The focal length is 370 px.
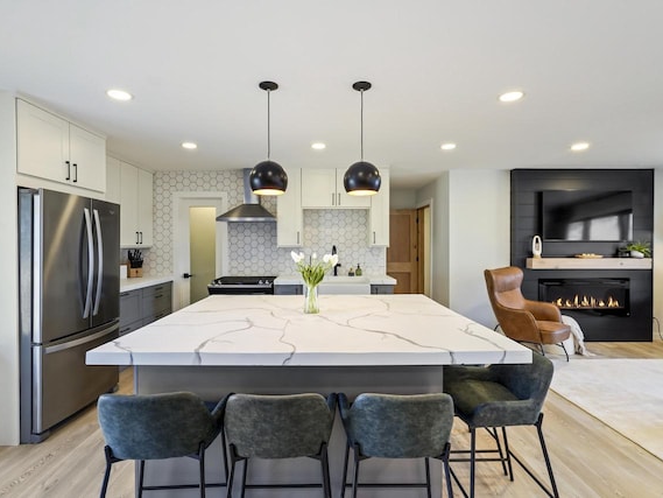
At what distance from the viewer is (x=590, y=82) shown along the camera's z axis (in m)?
2.36

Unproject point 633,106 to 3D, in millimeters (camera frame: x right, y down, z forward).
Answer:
(2286, -1076, 2797)

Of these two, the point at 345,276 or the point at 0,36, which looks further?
the point at 345,276

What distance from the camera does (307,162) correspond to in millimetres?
4580

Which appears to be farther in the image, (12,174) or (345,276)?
(345,276)

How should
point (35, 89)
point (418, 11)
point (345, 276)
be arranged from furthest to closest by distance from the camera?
point (345, 276) > point (35, 89) > point (418, 11)

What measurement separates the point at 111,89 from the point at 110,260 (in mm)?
1429

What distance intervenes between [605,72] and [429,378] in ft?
6.96

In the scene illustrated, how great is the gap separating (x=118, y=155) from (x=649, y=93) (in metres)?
4.95

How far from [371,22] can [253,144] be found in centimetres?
226

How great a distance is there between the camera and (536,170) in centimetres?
515

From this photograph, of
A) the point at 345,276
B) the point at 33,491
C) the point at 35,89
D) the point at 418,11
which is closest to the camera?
the point at 418,11

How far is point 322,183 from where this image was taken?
16.1 ft

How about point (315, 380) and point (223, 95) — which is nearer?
point (315, 380)

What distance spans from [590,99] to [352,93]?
1.72 m

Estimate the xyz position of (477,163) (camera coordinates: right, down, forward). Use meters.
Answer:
(1.91, -1.11, 4.83)

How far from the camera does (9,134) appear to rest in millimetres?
2443

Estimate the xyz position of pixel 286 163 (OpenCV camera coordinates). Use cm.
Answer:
(-58, -108, 464)

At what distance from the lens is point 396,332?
1.81 meters

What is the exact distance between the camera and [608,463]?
7.64 ft

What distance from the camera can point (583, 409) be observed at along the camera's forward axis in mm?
3056

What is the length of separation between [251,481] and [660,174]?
6.49 metres

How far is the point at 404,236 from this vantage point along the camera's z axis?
7.26m
